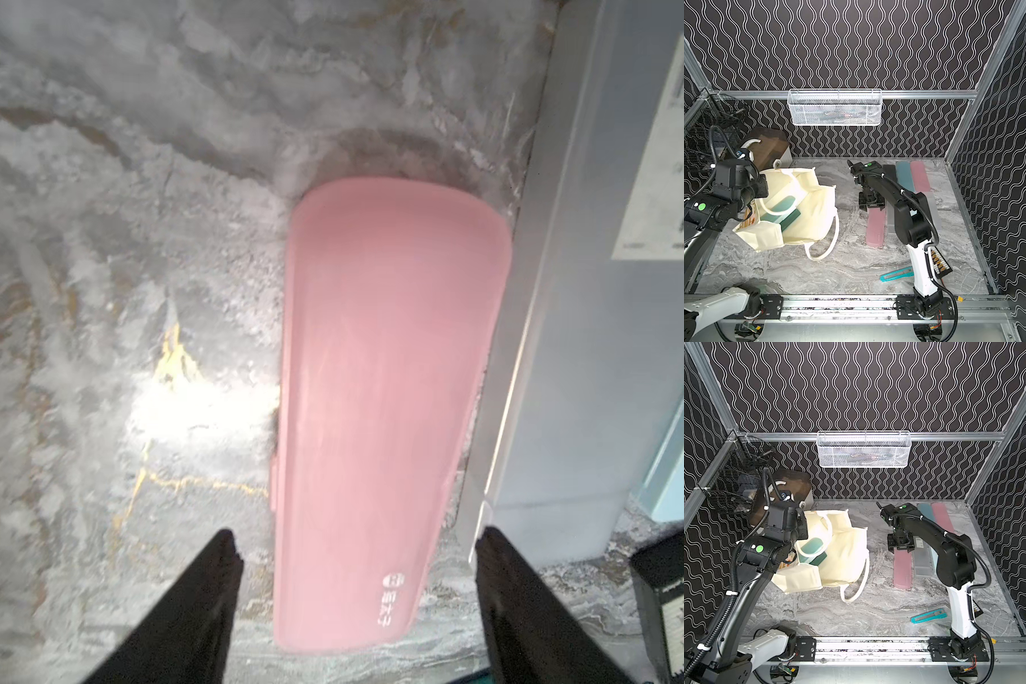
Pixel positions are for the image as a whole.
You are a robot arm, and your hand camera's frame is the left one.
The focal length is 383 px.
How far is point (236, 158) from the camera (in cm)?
11.6
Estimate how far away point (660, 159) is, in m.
0.114
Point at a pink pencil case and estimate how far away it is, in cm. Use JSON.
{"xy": [386, 384], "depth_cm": 13.3}
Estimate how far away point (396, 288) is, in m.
0.120
